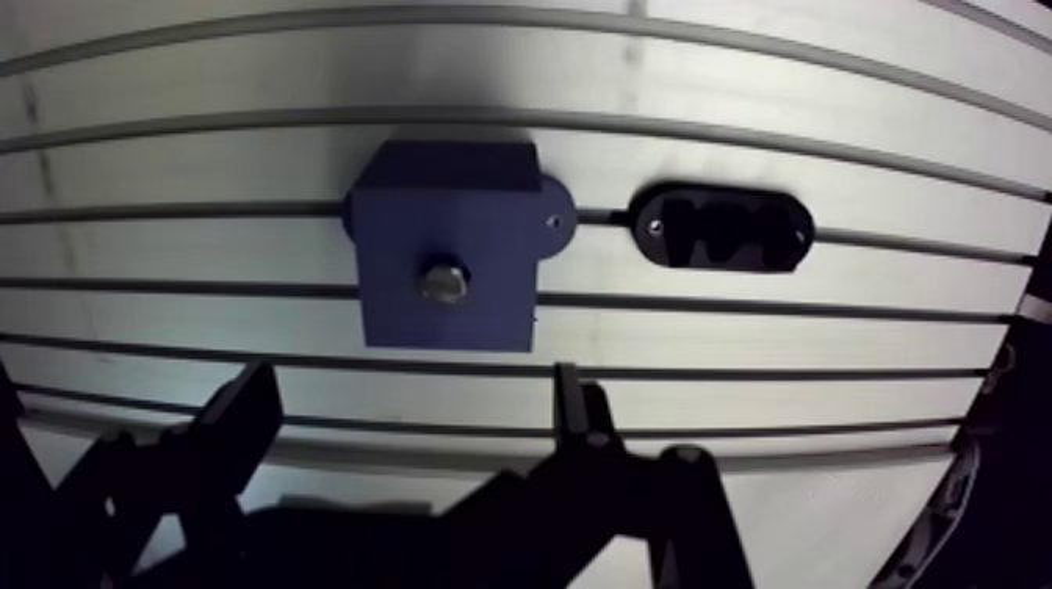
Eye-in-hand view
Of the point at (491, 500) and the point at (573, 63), the point at (573, 63) is lower.
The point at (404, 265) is 7.0 cm above the work surface.
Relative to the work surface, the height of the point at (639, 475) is 20.4 cm.
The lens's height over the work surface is 28.6 cm.
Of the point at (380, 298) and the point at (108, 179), the point at (108, 179) is lower.
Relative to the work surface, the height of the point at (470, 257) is 7.0 cm.
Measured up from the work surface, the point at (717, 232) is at 2.0 cm.
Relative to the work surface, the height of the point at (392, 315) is 7.0 cm.
